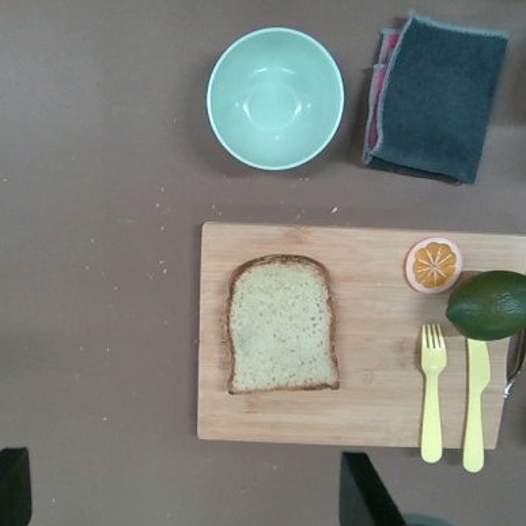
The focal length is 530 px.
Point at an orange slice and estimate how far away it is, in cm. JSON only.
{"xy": [434, 260], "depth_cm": 52.3}
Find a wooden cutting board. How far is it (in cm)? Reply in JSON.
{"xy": [374, 412], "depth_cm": 56.6}
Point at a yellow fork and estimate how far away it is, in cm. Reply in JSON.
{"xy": [434, 359], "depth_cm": 53.9}
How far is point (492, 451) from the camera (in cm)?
58.7
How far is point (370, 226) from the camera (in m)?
0.536
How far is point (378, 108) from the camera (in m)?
0.486
